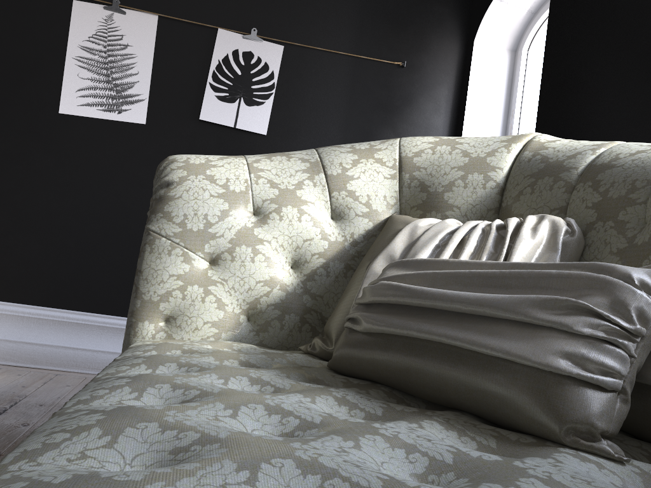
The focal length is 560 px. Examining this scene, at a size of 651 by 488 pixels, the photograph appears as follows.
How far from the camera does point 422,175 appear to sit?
5.12ft

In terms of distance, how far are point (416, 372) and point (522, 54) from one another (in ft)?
11.1

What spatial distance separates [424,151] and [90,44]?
2.44 metres

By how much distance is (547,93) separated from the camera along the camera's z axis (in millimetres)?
2742

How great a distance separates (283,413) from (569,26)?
268 cm

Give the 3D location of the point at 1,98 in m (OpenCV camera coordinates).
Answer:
(-1.77, -0.86, 3.09)

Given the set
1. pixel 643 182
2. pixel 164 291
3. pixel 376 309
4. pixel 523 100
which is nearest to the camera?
pixel 376 309

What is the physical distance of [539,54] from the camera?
3511 mm

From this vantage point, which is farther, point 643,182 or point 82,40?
point 82,40

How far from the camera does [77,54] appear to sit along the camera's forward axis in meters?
3.19

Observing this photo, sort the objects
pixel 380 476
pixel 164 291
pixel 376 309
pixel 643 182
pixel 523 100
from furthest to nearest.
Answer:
pixel 523 100, pixel 164 291, pixel 643 182, pixel 376 309, pixel 380 476

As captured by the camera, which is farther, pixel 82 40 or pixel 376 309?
pixel 82 40

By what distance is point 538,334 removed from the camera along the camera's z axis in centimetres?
68

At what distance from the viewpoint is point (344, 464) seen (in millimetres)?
434

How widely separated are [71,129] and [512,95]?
272 centimetres

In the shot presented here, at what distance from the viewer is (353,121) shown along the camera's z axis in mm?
3548

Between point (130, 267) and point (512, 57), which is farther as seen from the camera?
point (512, 57)

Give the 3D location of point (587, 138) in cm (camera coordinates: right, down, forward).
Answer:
(111, -50, 240)

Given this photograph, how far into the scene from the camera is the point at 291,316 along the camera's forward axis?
1.47 meters

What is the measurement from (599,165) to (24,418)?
6.71ft

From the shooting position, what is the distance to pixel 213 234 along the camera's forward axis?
1465mm

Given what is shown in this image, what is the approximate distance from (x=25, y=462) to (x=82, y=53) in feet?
10.7

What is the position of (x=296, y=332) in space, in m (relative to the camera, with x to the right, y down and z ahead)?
(-0.08, 0.20, 1.47)
